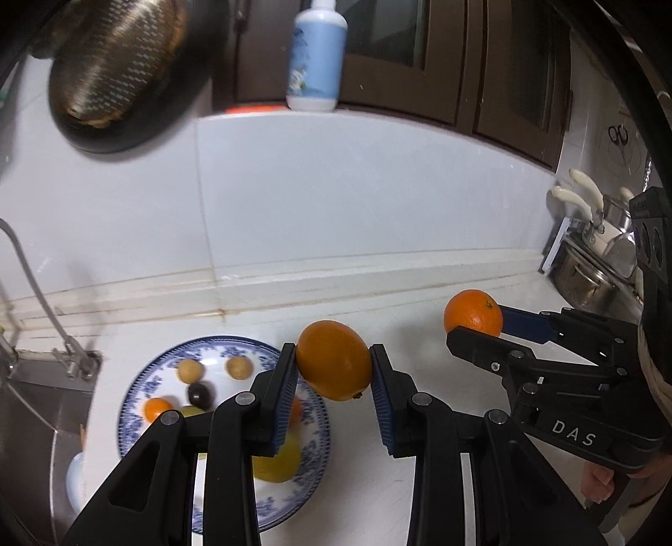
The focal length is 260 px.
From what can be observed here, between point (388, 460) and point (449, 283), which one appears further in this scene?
point (449, 283)

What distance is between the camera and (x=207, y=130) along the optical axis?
20.4 cm

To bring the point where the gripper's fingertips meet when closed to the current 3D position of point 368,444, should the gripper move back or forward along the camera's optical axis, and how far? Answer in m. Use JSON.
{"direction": "forward", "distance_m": 0.078}

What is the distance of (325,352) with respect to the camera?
0.104 m

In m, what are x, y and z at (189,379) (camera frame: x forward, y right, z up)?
(0.225, -0.149, -0.098)

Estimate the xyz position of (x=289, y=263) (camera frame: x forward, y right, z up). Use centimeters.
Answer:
(33.3, -5.7, 2.9)

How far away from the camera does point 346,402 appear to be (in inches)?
9.65

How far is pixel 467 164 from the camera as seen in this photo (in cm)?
30.6

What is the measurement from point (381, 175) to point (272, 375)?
0.271 meters

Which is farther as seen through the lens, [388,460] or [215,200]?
[215,200]

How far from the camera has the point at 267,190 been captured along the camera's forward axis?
266mm

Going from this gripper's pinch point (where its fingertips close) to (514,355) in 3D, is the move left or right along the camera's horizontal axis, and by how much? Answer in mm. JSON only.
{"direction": "right", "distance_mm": 89}

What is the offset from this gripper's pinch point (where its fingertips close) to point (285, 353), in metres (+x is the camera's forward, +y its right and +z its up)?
(-0.021, -0.021, 0.005)

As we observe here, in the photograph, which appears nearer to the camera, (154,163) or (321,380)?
(321,380)

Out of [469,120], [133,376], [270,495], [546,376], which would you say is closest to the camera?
[546,376]

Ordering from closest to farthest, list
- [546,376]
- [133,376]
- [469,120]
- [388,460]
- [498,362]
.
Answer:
[546,376] → [498,362] → [388,460] → [133,376] → [469,120]

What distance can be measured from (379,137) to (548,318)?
25.0cm

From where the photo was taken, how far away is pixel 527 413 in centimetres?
7.3

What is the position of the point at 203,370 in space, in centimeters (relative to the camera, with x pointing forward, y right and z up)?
(24.9, -14.2, -9.4)

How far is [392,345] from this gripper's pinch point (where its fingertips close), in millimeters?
201

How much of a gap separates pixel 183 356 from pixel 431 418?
27.6cm

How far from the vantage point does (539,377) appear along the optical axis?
84 millimetres

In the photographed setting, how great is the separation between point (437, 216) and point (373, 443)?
31.1 cm

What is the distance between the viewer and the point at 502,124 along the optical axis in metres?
0.335

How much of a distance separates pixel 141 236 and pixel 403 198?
1.109ft

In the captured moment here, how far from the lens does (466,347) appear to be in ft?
0.438

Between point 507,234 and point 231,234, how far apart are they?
48.5cm
